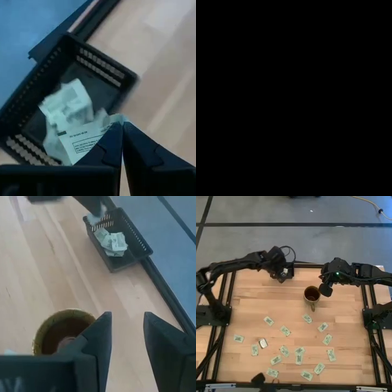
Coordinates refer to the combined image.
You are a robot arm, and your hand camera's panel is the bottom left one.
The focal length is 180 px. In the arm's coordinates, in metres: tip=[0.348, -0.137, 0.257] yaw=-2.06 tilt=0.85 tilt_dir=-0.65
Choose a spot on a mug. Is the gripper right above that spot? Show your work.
Mug: pixel (63, 331)
Spot straight below the gripper: (88, 363)
Offset right in the image ≈ -0.050 m
Offset up in the image ≈ 0.048 m
Image right, in the arm's axes = (cos(yaw), sin(yaw)) = (cos(-2.06), sin(-2.06)) = (-0.470, -0.883)
Image up, in the arm's axes = (-sin(yaw), cos(yaw)) = (0.883, -0.470)
Move = offset right * image right + offset up * image up = -0.050 * (-0.470, -0.883) + 0.048 * (0.883, -0.470) = (0.066, 0.022) m
Target = tip + move = (0.348, -0.137) + (0.066, 0.022) = (0.414, -0.115) m
Length of the move = sqrt(0.066^2 + 0.022^2) = 0.070 m
Lined up (within 0.02 m)? 0.070 >= 0.02, so no
